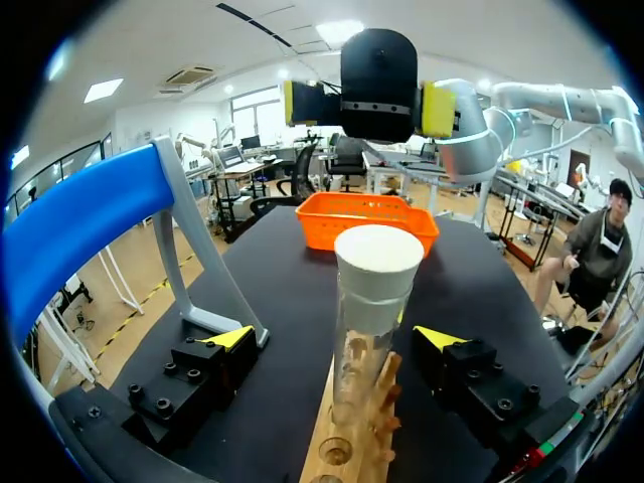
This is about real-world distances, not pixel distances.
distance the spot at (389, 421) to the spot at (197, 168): 3.6 m
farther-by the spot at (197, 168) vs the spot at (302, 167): 1.4 m
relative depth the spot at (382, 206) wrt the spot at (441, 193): -3.2 m
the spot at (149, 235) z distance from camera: 2.4 m
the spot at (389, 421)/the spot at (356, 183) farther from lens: The spot at (356, 183)
